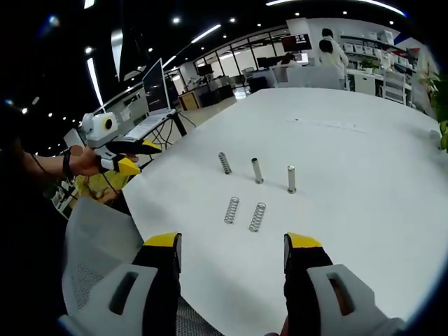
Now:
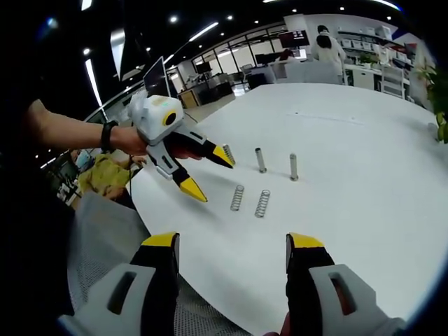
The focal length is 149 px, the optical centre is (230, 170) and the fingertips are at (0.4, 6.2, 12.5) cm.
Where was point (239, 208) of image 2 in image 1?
[233, 221]
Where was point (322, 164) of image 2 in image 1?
[321, 176]
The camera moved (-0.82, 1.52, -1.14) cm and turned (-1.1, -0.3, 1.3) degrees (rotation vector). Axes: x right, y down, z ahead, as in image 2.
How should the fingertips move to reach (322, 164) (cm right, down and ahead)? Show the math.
In image 1: (321, 176)
Lens distortion: too large to triangulate
Estimated depth ≈ 27.5 cm
Right of the camera ≈ 19.7 cm
Down from the camera ≈ -1.3 cm
From the fingertips = (right, down, depth) - fingertips = (19.7, -1.3, 27.5) - (0.4, 6.2, 12.5) = (19.3, -7.5, 15.0) cm
Between the fingers? no
